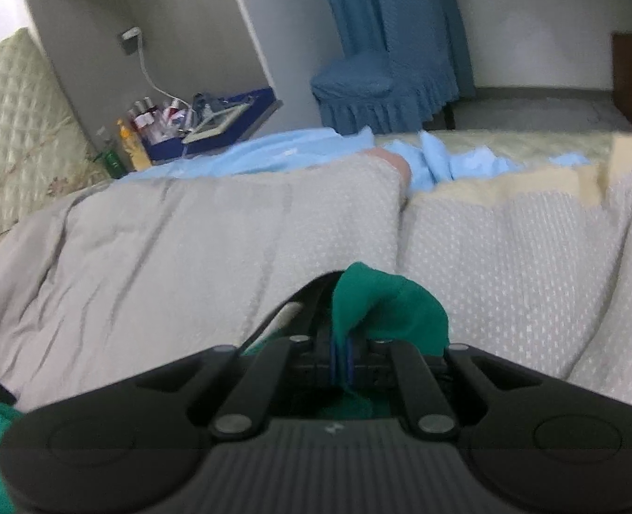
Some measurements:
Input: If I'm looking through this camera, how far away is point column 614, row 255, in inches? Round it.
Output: 6 in
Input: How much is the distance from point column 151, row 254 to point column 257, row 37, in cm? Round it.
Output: 93 cm
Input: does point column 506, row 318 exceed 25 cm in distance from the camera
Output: Nope
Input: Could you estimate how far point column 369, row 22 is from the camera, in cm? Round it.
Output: 161 cm
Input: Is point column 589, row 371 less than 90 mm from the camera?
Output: Nope
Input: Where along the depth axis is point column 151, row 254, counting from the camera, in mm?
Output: 384 mm
